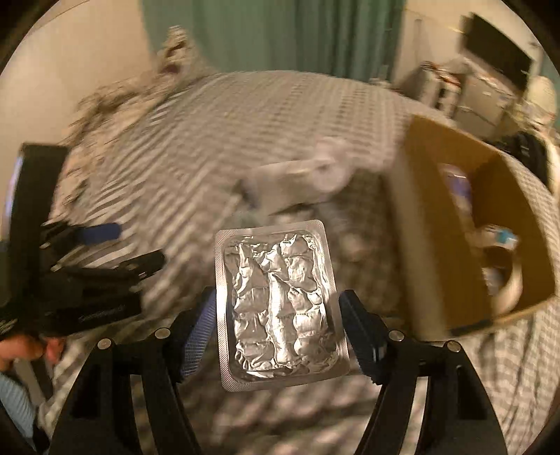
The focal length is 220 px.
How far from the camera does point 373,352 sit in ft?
0.232

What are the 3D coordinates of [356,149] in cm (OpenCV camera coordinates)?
(12.3, -13.1, 30.5)

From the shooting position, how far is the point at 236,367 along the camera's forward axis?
0.102 meters

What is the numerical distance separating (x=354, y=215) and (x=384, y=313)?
0.119 m

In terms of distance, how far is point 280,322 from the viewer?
11.2 cm

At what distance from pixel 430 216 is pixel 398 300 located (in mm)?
92

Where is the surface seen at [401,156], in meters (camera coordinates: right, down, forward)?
(0.131, -0.082, 0.192)

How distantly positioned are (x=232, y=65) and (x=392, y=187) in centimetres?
139.9

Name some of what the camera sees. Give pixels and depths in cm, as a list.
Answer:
- foil blister pack (280,312): 11.5 cm
- cardboard box (419,224): 16.0 cm

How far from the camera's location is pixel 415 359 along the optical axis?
0.060 metres

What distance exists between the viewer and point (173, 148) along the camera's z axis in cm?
32.9

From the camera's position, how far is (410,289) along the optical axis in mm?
168

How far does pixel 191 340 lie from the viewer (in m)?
0.077

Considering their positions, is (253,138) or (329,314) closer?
(329,314)

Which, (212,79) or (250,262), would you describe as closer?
(250,262)

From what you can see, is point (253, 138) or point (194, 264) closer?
point (194, 264)

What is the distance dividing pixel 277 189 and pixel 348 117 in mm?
250

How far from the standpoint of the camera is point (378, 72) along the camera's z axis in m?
1.472
